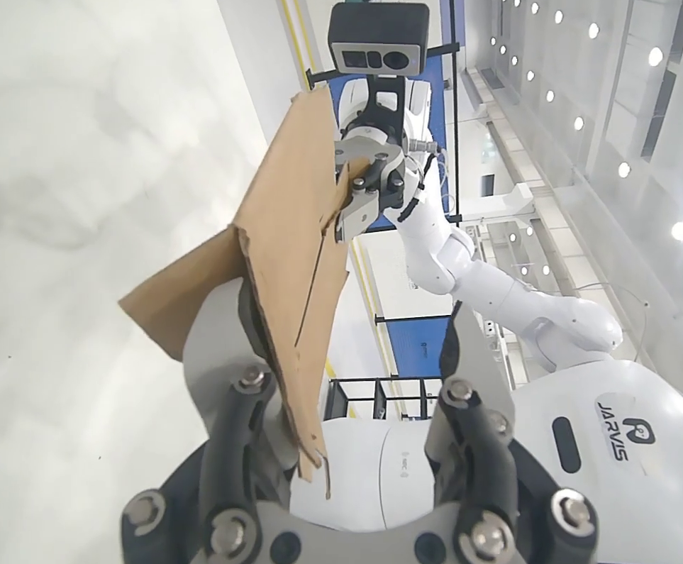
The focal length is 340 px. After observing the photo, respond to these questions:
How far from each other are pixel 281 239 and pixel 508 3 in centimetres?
810.9

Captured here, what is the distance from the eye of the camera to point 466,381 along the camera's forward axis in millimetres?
88

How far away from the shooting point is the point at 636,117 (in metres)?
4.049

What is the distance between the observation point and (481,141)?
20.595ft

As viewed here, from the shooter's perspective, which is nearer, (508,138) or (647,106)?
(647,106)

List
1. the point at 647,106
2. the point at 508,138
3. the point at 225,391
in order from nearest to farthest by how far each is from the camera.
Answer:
the point at 225,391
the point at 647,106
the point at 508,138

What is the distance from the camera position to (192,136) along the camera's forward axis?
1.520 feet

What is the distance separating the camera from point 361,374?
361.2 centimetres

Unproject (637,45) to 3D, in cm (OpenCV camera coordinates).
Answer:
(360.9, -292.4, 385.8)

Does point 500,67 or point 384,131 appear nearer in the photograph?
point 384,131

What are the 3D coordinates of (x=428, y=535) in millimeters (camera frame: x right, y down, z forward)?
(15, 45, 55)

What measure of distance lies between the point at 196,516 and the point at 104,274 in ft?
1.047

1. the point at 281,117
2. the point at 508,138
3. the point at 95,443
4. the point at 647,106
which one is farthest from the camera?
the point at 508,138

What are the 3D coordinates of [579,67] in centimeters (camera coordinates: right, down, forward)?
(352.3, -319.5, 485.6)

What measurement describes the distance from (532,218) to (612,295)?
199.0 cm

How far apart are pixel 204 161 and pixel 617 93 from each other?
5.939 meters

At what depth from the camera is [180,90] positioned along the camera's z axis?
1.464ft

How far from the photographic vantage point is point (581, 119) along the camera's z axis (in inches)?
195.79

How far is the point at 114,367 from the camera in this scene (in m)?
0.314

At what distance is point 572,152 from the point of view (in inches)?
211.64

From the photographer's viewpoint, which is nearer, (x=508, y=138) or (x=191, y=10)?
(x=191, y=10)

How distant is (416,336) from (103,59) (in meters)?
4.418

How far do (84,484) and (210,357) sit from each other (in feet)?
0.941
